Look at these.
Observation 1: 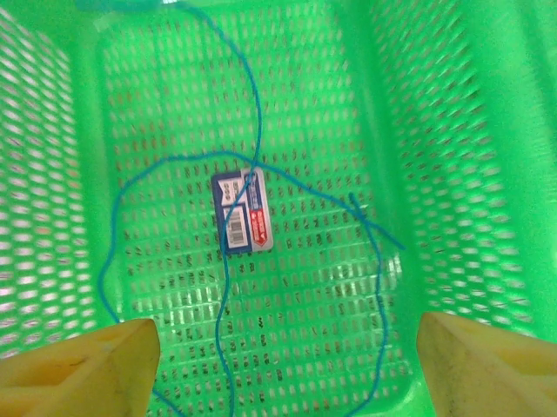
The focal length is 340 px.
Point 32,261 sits 6.9 inches from the camera.
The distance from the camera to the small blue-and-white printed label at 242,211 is 8.8 inches.
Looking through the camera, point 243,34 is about 9.3 inches away.
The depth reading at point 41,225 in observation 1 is 7.2 inches.
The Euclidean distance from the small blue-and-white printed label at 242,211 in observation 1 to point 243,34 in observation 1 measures 4.9 inches.
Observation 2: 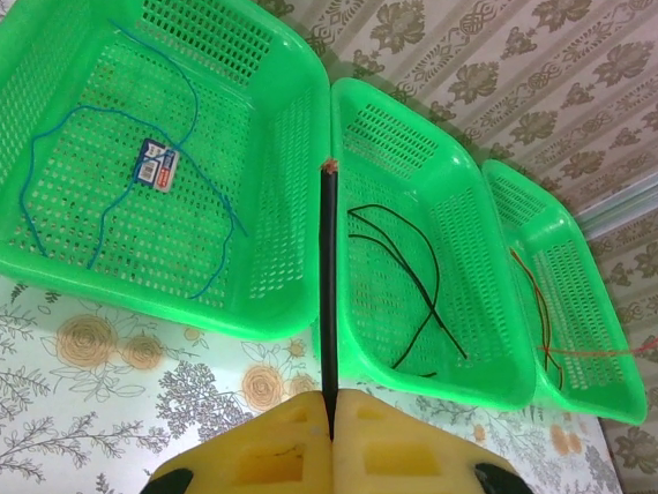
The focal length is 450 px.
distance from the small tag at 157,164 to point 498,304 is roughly 15.9 inches
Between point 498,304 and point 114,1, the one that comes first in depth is point 114,1.
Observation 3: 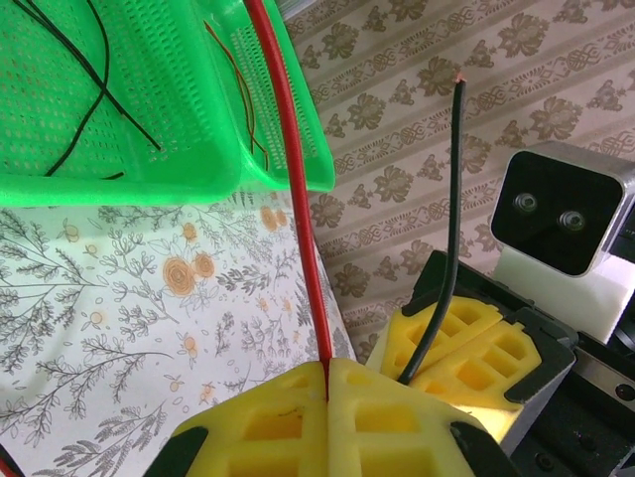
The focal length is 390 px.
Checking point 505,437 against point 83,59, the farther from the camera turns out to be point 83,59.
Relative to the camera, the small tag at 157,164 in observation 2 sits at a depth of 16.7 inches.
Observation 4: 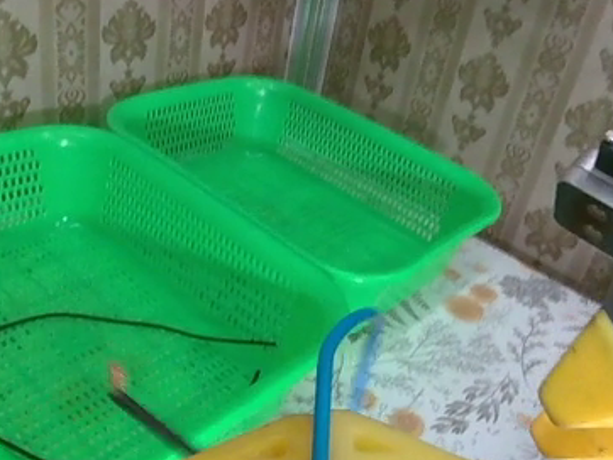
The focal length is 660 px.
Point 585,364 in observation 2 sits 26.7 inches from the camera.
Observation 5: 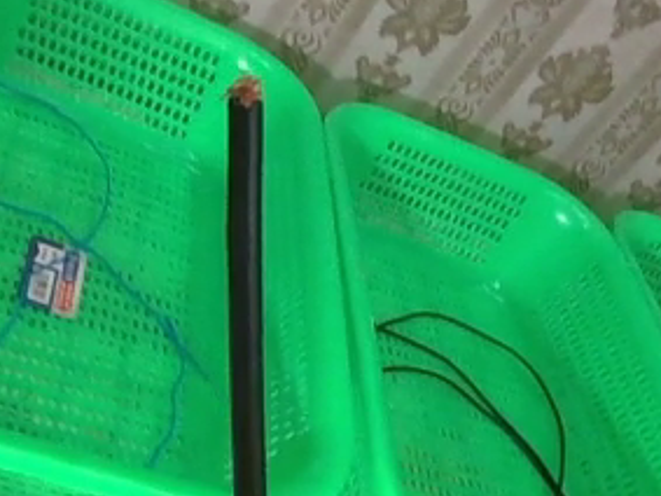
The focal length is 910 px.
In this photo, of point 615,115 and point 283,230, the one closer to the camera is point 283,230.
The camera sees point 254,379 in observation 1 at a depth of 8.6 inches.
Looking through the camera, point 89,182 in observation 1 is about 8.7 inches away.
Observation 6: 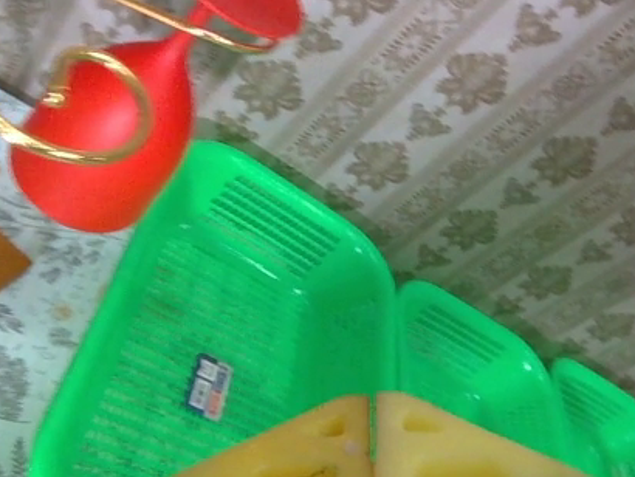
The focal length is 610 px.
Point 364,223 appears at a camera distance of 27.4 inches.
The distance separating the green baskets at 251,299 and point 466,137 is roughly 10.8 inches.
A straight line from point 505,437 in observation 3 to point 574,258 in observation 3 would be 2.9 inches long.
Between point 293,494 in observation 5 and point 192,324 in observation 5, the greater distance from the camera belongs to point 192,324 in observation 5.
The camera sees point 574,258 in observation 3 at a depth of 5.7 inches.
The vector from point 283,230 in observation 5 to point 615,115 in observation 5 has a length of 13.7 inches.
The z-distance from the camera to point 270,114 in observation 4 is 32.7 inches.
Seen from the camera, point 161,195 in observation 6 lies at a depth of 19.7 inches.
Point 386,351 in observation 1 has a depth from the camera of 8.6 inches.
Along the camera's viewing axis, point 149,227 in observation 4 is 23.8 inches out.
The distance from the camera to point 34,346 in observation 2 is 11.9 inches.
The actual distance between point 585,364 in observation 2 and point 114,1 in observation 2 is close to 30.5 inches.
